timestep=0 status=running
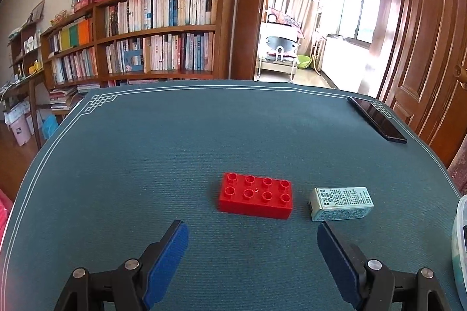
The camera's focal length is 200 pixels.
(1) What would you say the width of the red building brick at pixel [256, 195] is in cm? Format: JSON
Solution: {"value_cm": 3.6}
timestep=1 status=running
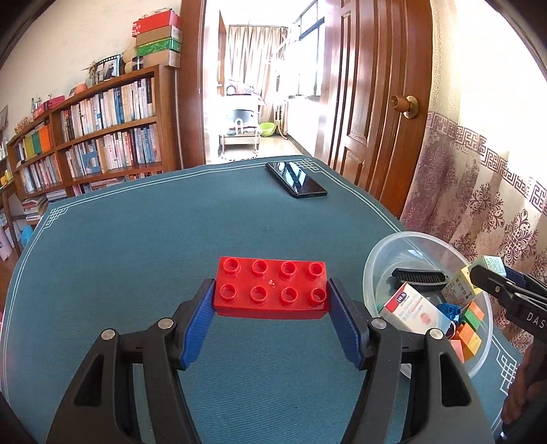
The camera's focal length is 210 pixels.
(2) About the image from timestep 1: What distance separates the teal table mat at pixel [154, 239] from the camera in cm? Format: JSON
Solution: {"value_cm": 27.6}
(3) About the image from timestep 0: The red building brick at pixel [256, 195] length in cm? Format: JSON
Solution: {"value_cm": 6.2}
